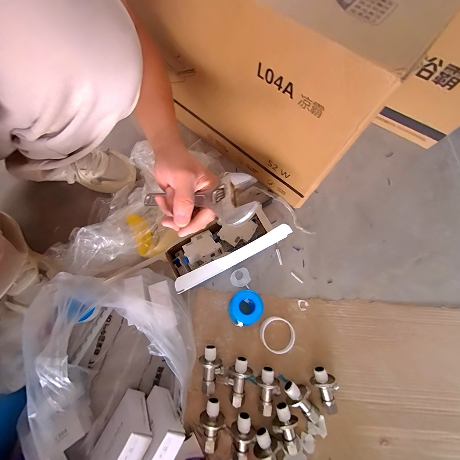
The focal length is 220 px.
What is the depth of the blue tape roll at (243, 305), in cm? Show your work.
Edge pixels: (245, 289), (245, 326)
Real size ≈ 7.6 cm
Size in pixels = 326 − 289 = 37 px
Distance = focal length × real size ÷ size in pixels = 220 × 7.6 ÷ 37 = 45.2 cm
